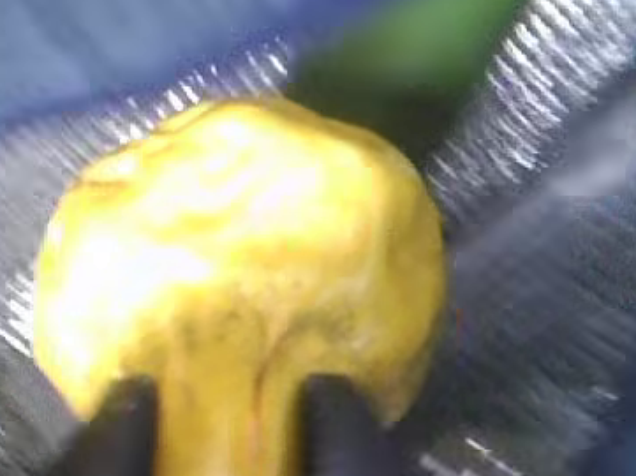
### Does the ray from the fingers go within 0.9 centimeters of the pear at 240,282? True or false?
false

